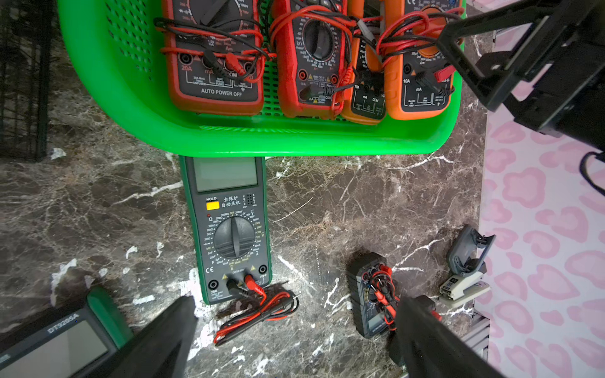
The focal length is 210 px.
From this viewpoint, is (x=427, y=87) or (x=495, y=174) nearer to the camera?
(x=427, y=87)

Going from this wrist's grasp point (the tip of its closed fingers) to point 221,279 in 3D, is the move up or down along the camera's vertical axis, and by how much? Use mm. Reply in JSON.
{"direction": "down", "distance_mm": 43}

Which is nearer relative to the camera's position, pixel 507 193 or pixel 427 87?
pixel 427 87

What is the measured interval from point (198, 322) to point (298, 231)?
0.157 metres

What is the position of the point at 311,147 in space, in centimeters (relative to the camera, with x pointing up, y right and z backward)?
(3.4, 1.4, -18.5)

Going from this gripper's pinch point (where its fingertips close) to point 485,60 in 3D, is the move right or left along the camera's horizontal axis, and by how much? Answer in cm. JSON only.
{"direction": "right", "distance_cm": 15.1}

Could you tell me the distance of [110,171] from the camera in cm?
20.2

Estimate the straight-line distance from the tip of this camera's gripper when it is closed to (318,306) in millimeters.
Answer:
260

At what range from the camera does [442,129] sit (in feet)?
0.877

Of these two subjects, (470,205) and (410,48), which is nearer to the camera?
(410,48)

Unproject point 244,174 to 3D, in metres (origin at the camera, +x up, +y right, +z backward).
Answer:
(0.014, -0.056, -0.235)

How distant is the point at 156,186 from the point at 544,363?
2.923 feet

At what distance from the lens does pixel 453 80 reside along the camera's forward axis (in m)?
0.261

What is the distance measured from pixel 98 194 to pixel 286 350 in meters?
0.294

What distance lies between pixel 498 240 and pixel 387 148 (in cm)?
59.1

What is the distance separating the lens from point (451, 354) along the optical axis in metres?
0.066

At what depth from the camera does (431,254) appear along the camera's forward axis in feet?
1.455

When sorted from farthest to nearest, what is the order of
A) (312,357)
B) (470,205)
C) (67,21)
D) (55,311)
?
(470,205)
(312,357)
(55,311)
(67,21)

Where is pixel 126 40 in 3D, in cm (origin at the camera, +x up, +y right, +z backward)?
(10.2, -12.4, -15.5)

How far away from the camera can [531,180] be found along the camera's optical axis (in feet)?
1.668

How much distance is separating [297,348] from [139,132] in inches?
12.89

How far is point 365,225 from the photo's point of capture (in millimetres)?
352

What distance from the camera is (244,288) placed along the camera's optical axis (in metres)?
0.244

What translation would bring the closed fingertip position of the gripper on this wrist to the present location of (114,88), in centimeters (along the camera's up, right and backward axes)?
(10.7, -10.7, -3.1)

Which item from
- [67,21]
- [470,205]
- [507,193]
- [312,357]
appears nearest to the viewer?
[67,21]

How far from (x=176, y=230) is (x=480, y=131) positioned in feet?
2.078

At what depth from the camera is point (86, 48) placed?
0.118m
